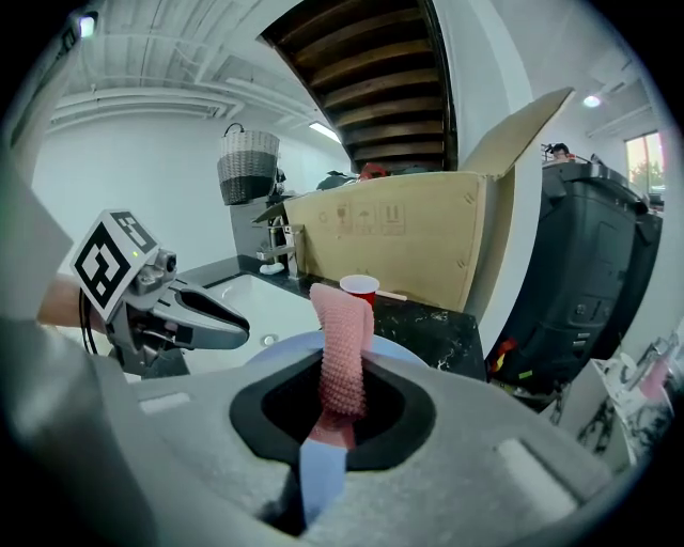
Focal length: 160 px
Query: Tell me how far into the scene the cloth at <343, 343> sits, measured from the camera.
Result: 8.4cm
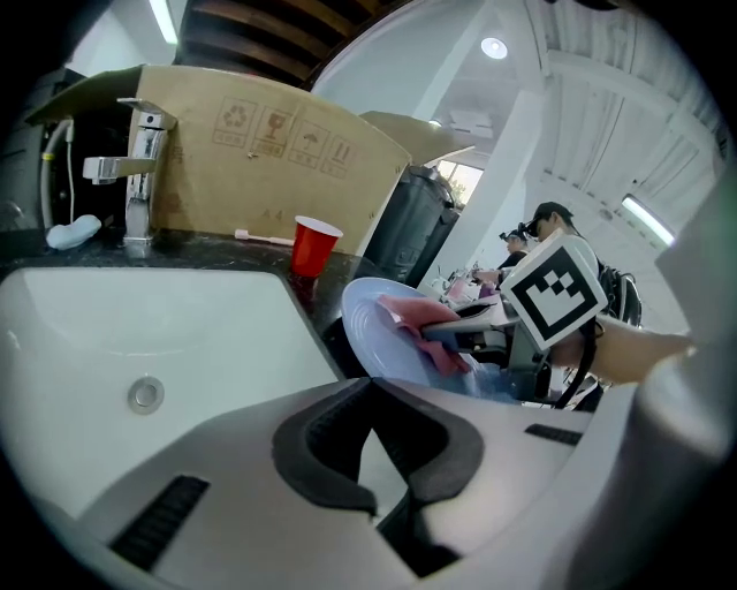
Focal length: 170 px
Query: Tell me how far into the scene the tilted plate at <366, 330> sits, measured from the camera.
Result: 20.2cm
